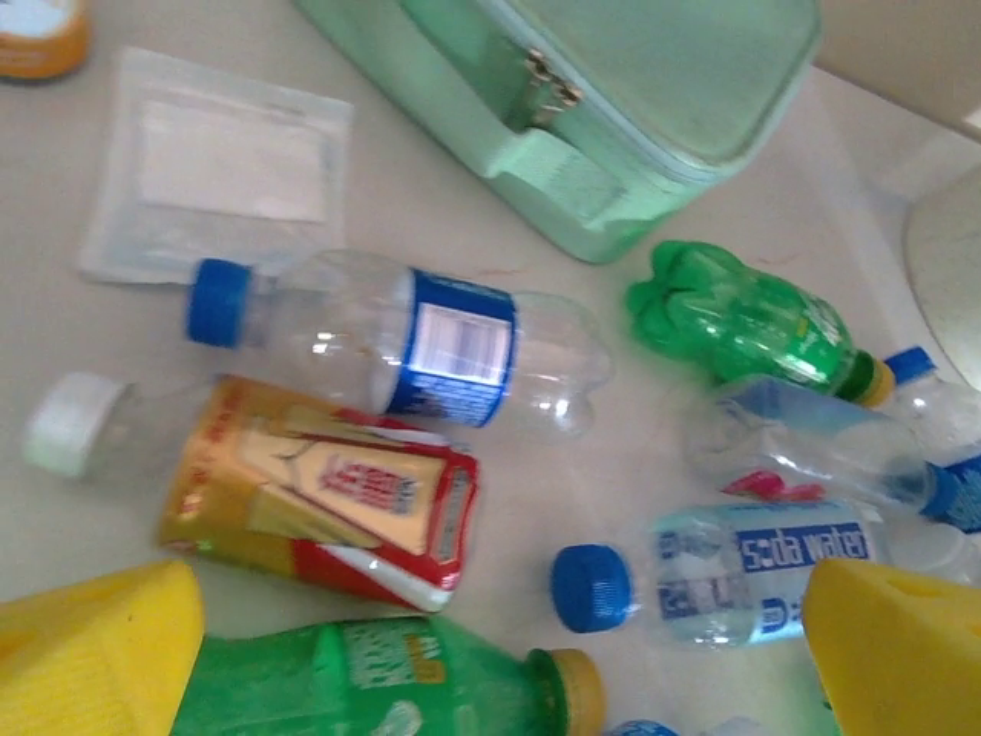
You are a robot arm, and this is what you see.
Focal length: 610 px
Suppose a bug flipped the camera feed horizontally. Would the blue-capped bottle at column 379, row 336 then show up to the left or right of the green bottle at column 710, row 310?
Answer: right
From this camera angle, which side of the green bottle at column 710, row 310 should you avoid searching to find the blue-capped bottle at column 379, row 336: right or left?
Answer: right
